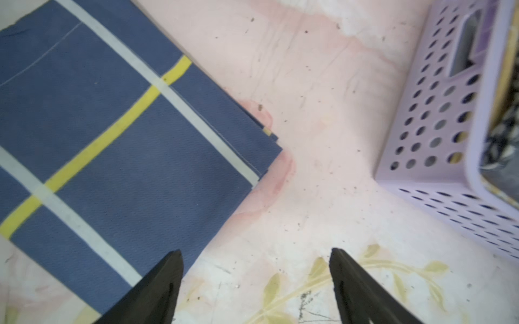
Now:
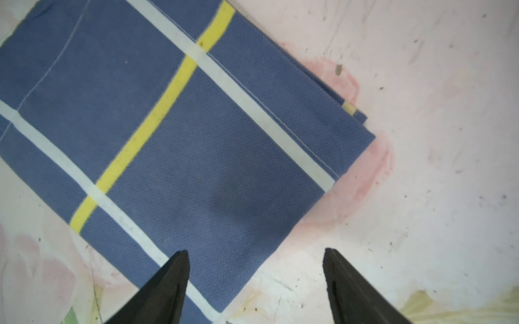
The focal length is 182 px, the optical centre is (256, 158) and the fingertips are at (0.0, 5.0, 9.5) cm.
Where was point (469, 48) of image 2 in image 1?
[328, 103]
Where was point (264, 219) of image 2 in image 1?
[208, 209]
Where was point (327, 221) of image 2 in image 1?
[256, 211]
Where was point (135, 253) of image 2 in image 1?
[78, 251]
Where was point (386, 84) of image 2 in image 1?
[288, 118]
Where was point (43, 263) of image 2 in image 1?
out of view
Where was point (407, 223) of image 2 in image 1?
[307, 208]
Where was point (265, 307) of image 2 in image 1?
[207, 294]
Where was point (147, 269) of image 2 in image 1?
[91, 267]
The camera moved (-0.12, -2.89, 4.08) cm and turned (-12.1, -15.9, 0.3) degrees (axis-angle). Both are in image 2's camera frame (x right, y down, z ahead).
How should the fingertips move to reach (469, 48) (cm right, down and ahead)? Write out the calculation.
Same point in image 1: (328, 103)
Lens distortion: small
Corrected for the turn = (328, 103) rotated by (12.1, 15.9, -0.3) degrees = (408, 41)
Shift in x = 408 - 469 = -61 px
Pixels from centre = 408 - 256 = 152 px
Depth = (focal length · move right - pixels from centre · move ahead) / shift = (182 · (-0.12) - 152 · 4.08) / (-61) = (-21.84 - 620.16) / (-61) = -642 / (-61) = 10.5 cm
Right of the camera ≈ 12.3 cm
Down from the camera ≈ -5.9 cm
From the fingertips = (right, down, depth) - fingertips = (12.3, -5.9, 10.5) - (0.0, 5.0, 9.5) = (12.3, -10.9, 1.0) cm
Would the fingertips close on that exact spot? no
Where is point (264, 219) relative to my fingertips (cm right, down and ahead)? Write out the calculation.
Same point in image 1: (208, 209)
Lens distortion: small
Corrected for the turn = (208, 209) rotated by (12.1, 15.9, -0.3) degrees = (261, 168)
Shift in y = 168 - 219 = -51 px
Pixels from centre = 168 - 158 = 10 px
Depth = (focal length · move down - pixels from centre · move ahead) / shift = (182 · (-2.89) - 10 · 4.08) / (-51) = (-525.98 - 40.8) / (-51) = -566.78 / (-51) = 11.1 cm
Right of the camera ≈ 0.5 cm
Down from the camera ≈ 3.5 cm
From the fingertips = (right, down, depth) - fingertips = (0.5, 3.5, 11.1) - (0.0, 5.0, 9.5) = (0.5, -1.5, 1.6) cm
Would the fingertips close on that exact spot? no
